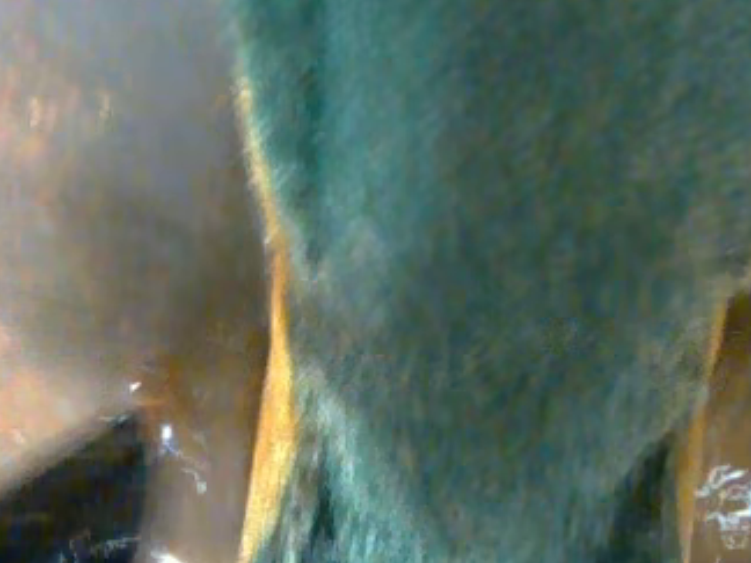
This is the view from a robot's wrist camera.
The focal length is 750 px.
1. What planar move lines the claw up with the green scouring sponge at (536, 110), no forward motion?
(A) 8 millimetres to the right; 47 millimetres up (B) 8 millimetres to the right; 47 millimetres down
A
